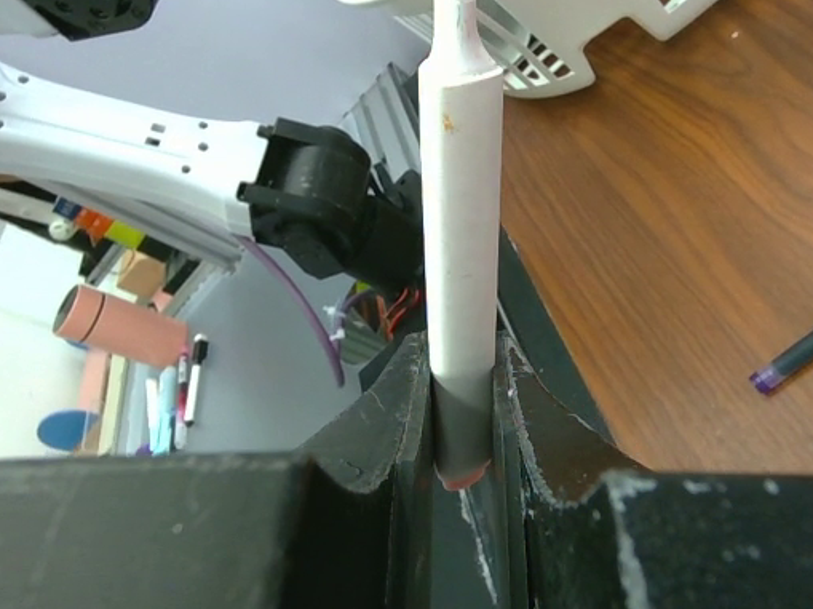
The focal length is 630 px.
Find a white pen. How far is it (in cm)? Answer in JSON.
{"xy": [459, 75], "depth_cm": 8.7}
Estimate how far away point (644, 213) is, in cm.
37.7
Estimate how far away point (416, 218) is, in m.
0.520
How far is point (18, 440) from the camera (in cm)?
221.4
